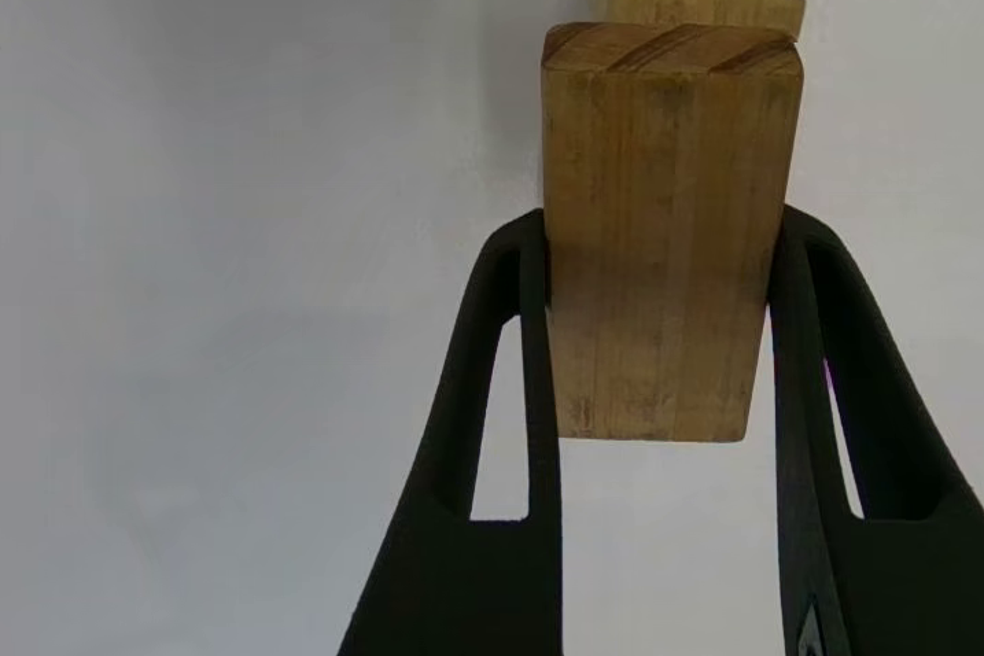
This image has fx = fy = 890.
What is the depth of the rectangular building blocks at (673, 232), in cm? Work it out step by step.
Actual size ≈ 3.1 cm
Edge pixels: (546, 230), (775, 234)
Size in pixels = √((775 - 546)² + (234 - 230)²) = 229 px
Depth = focal length × actual size / size in pixels = 890 × 3.1 / 229 = 12.0 cm
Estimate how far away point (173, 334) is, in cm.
18.8
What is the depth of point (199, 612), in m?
0.221
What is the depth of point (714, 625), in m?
0.257
